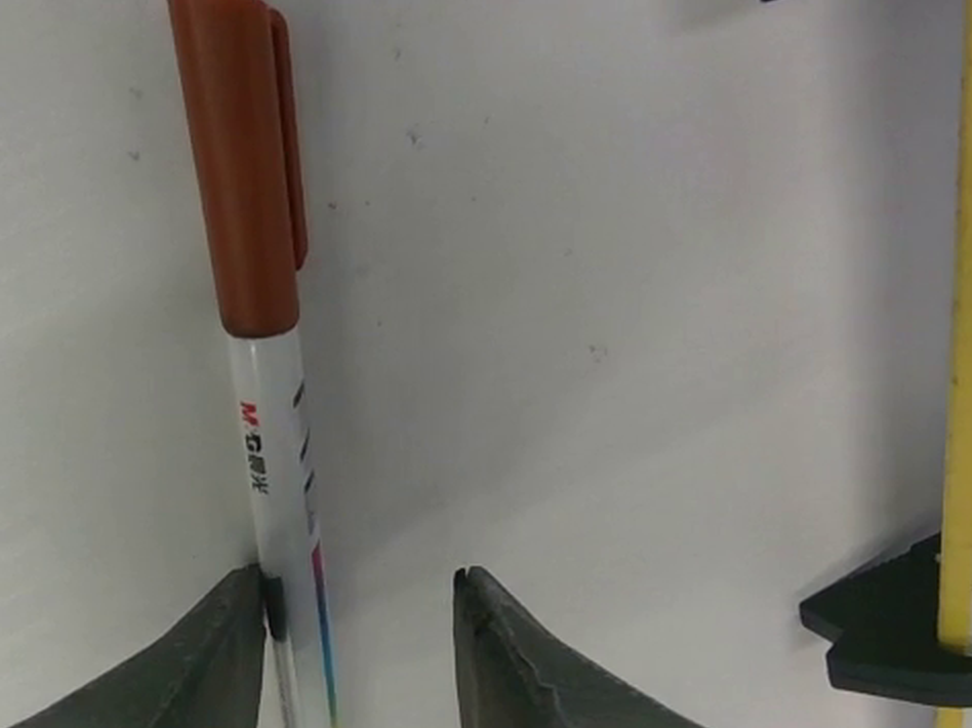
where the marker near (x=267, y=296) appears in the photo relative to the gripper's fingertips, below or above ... above
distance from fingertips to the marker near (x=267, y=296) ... 54 mm
